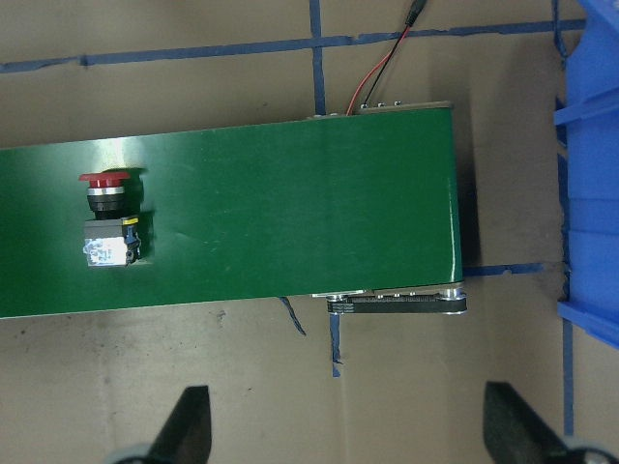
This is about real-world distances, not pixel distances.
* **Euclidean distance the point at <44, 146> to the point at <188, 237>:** 15 cm
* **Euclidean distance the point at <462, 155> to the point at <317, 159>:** 16 cm
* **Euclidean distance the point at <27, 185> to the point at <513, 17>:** 48 cm
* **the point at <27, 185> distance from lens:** 40 cm
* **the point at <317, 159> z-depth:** 39 cm
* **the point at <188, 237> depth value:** 39 cm
